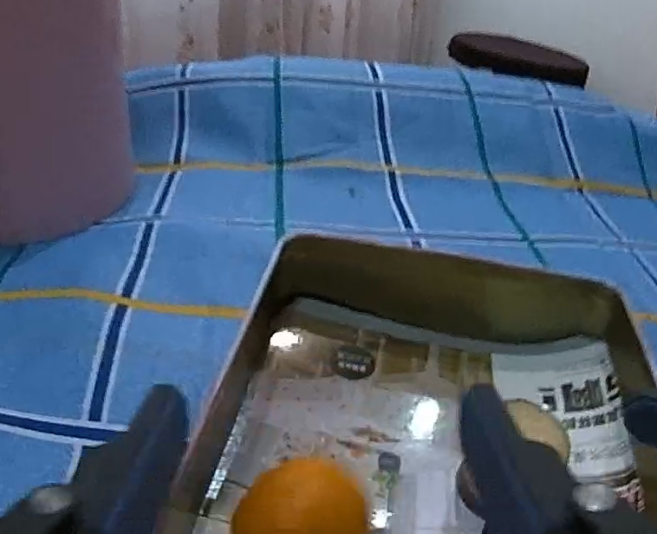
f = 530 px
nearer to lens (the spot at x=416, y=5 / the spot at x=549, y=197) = spot at x=549, y=197
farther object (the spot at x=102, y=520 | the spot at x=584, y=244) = spot at x=584, y=244
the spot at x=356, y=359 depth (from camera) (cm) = 22.3
